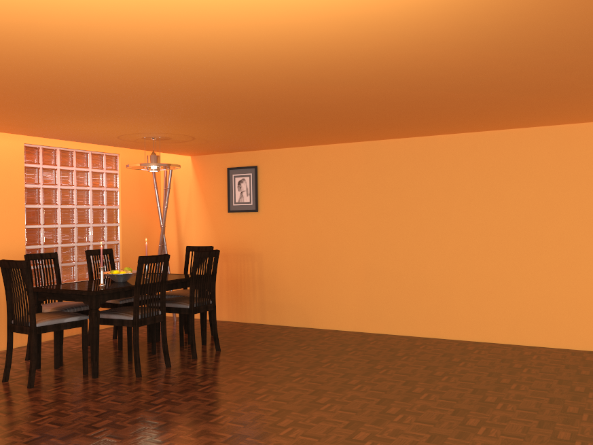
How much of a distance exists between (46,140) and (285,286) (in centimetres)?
254

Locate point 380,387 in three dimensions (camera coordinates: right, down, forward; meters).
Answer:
(0.51, 1.00, 3.66)

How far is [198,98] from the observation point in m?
3.36

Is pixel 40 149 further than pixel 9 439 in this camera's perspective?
Yes

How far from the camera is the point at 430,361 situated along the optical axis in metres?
4.30

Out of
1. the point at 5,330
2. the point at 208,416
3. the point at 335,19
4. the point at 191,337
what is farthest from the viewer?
the point at 5,330

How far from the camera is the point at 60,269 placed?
549 cm

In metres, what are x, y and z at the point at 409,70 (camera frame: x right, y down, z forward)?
(0.53, -0.71, 2.81)

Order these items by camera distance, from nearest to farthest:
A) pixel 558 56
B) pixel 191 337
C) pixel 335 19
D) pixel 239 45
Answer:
pixel 335 19 → pixel 239 45 → pixel 558 56 → pixel 191 337

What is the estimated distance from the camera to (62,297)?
416 cm

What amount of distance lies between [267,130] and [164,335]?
1693mm

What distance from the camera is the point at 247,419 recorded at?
10.3ft

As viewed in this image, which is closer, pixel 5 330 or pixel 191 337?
pixel 191 337

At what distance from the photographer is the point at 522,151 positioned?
472 centimetres

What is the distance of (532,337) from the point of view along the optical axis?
471cm

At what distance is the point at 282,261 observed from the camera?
584 centimetres

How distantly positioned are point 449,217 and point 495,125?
87cm

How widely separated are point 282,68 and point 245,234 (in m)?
3.44

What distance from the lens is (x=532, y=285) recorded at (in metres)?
4.70

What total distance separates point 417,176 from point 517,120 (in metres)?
1.05

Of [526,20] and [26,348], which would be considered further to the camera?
[26,348]

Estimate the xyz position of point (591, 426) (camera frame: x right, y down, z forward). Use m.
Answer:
(1.43, 0.99, 2.91)

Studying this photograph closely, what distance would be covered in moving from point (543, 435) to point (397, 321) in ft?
8.08
